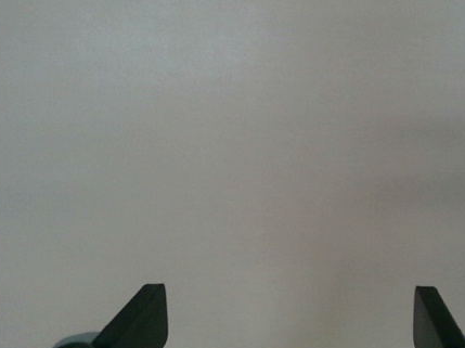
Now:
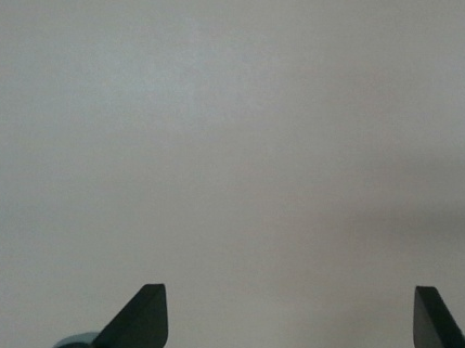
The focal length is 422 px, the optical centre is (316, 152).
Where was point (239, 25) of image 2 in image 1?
out of view
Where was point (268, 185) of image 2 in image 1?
[249, 141]
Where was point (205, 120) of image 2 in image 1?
[182, 76]
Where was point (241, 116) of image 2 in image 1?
[218, 70]
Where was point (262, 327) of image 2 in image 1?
[251, 281]
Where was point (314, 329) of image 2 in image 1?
[302, 281]
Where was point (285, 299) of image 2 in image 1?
[272, 254]
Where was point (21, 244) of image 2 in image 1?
[8, 206]
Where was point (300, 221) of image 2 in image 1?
[284, 176]
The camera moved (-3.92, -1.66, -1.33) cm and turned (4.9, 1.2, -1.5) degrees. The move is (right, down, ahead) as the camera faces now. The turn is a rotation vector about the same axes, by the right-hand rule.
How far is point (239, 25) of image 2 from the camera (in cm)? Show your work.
Same point in image 1: out of view, so can't triangulate
Depth by eye ≈ 61.7 cm
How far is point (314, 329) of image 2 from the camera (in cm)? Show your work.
Same point in image 1: (302, 281)
Lens distortion: small
Without the rotation = (302, 281) rotated by (-4.9, -1.2, 1.5) degrees = (289, 321)
Disparity in x = 289 − 314 = -25 px
Pixels from centre = 289 − 316 = -27 px
Depth = (focal length × move right − pixels from centre × move ahead) / disparity = (422 × (-3.92) − (-27) × (-1.33)) / (-25) = (-1654.24 − 35.91) / (-25) = -1690.15 / (-25) = 67.6 cm
